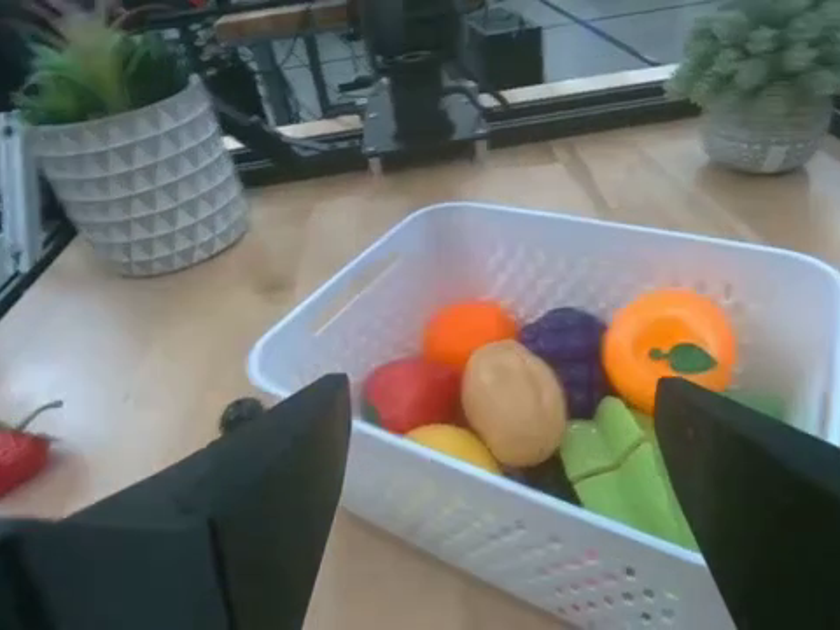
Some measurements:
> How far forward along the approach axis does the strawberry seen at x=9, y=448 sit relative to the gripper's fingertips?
Roughly 14.4 centimetres.
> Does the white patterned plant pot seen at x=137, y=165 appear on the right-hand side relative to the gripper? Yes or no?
no
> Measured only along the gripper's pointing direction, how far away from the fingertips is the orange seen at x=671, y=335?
11.8 centimetres in the pointing direction.
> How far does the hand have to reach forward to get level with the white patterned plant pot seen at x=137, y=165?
32.3 centimetres more.
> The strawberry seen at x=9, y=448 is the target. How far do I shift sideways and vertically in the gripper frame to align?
Move the gripper 23.7 centimetres to the left and 10.9 centimetres down.
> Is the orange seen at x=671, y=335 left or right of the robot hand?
Right, I think.
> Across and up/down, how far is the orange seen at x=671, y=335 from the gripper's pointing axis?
To line the gripper up with the orange seen at x=671, y=335 in its own frame, it should move 7.7 centimetres to the right and 3.5 centimetres down.
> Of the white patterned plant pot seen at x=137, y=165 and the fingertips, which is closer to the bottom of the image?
The fingertips are closer to the bottom edge than the white patterned plant pot seen at x=137, y=165.
